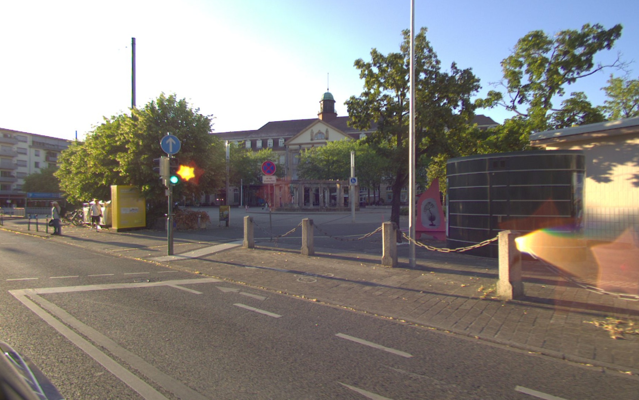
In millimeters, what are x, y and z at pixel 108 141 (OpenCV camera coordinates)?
(-13114, -3511, 21618)

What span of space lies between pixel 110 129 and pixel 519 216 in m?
21.6

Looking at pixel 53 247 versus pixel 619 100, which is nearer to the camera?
pixel 53 247

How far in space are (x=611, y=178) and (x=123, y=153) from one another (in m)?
23.4

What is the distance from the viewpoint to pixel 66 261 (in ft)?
34.0

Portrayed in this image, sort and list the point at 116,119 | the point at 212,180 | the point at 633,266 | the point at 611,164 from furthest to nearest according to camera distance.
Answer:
the point at 116,119, the point at 212,180, the point at 611,164, the point at 633,266

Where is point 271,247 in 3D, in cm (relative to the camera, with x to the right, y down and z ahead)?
(-167, 160, 1235)

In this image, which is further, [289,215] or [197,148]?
[289,215]

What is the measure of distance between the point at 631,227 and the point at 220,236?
15.5 meters

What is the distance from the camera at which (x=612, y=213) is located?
12.0 m

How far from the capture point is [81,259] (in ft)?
35.4

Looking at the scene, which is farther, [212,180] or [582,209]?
[212,180]

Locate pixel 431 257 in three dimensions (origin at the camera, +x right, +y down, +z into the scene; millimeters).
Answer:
(3075, 1542, 9915)

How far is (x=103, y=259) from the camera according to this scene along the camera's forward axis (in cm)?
1084

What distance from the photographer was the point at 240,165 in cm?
6867

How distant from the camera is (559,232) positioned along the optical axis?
28.6 feet

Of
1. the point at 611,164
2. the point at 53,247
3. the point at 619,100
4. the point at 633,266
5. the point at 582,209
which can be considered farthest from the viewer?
the point at 619,100

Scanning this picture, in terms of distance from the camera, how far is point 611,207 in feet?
39.3

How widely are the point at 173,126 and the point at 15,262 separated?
10683 mm

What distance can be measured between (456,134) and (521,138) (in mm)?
6808

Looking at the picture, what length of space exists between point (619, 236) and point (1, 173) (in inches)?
4116

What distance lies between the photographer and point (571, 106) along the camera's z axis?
20.2 meters

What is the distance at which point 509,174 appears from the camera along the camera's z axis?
910 centimetres
